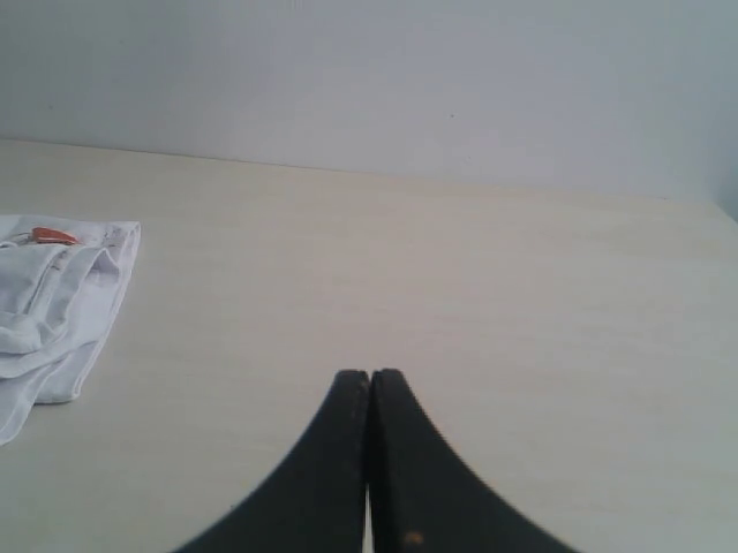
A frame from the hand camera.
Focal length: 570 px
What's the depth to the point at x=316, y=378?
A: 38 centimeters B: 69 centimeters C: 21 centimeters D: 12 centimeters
A: 38 centimeters
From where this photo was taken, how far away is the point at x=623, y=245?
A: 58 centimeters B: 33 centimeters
A: 58 centimeters
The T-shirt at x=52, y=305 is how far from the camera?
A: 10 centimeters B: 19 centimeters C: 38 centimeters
C: 38 centimeters
